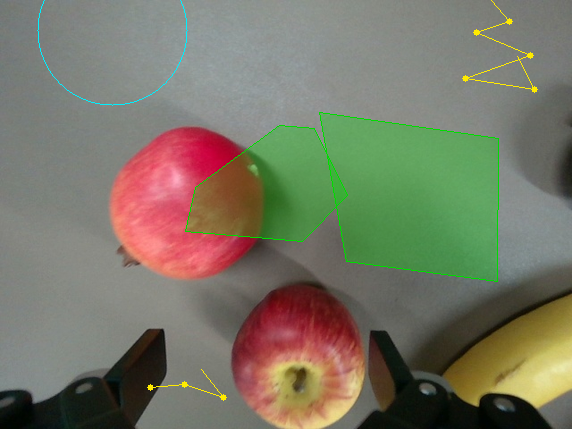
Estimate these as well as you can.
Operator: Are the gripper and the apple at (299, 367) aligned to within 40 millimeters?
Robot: Yep.
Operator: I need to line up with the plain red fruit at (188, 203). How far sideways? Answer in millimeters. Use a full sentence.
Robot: The side offset from the fingertips to the plain red fruit at (188, 203) works out to 34 millimeters left.
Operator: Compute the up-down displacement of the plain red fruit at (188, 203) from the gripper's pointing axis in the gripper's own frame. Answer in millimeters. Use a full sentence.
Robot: The up/down offset of the plain red fruit at (188, 203) from the tool axis, in the gripper frame, is 70 millimeters up.
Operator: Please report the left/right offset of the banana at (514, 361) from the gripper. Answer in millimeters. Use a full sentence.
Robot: With respect to the gripper tips, the lateral displacement of the banana at (514, 361) is 136 millimeters right.
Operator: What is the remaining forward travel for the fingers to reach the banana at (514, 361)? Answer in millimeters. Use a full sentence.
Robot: The gripper's remaining advance to be level with the banana at (514, 361) is 26 millimeters.
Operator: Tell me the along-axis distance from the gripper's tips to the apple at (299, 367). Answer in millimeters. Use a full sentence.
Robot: The fingertips would draw even with the apple at (299, 367) after a forward move of 7 millimeters.
